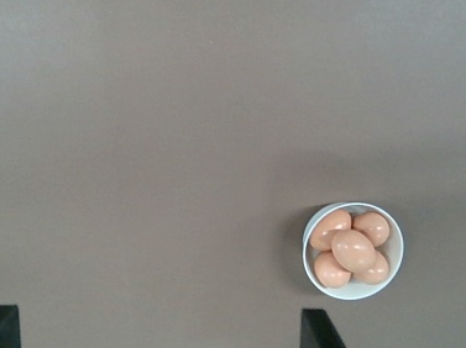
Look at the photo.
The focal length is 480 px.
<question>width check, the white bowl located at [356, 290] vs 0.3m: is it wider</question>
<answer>no</answer>
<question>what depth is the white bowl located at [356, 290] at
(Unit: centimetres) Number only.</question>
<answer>56.4</answer>
